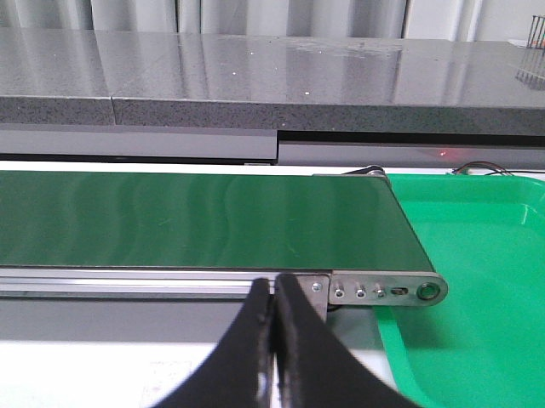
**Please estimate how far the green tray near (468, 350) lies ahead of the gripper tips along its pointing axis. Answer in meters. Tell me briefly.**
0.160 m from the fingertips.

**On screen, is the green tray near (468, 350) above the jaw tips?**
No.

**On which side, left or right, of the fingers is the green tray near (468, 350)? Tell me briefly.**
Right.

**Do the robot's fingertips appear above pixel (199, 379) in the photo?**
Yes.

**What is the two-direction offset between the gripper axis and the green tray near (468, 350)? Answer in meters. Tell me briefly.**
It's 0.145 m right and 0.151 m down.

